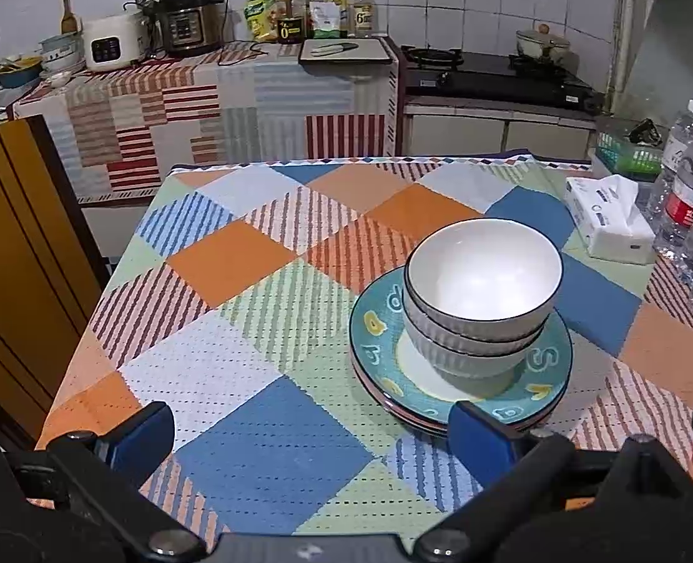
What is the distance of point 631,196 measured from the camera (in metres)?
0.544

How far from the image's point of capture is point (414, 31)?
5.361ft

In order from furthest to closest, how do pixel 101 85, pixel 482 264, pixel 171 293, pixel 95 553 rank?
pixel 101 85 > pixel 171 293 > pixel 482 264 > pixel 95 553

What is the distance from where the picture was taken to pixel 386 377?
399mm

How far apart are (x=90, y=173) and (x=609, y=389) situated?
1.684 m

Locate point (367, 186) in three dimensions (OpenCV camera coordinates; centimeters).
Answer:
(3.4, -14.7, 71.7)

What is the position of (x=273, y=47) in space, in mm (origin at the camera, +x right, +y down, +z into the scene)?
(-239, -826, 1475)

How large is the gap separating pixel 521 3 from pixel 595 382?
1723mm

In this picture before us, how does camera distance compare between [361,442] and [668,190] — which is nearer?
[361,442]

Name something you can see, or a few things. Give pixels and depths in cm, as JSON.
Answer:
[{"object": "patchwork tablecloth", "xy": [238, 263], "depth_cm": 57.9}, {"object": "rice cooker", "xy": [113, 41], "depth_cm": 133.5}, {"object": "cutting board", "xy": [344, 50], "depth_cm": 136.2}, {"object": "pressure cooker", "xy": [188, 19], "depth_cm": 136.2}, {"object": "gas stove", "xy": [494, 72], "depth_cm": 146.0}]

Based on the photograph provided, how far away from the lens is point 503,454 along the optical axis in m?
0.104

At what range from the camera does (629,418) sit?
0.389 meters

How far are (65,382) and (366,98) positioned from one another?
1237mm

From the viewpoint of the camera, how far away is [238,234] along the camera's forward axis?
624 mm

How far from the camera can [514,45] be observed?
165.7 centimetres

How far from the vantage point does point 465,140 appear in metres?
1.492

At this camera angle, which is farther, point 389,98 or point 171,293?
point 389,98

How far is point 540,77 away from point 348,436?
158.2 centimetres
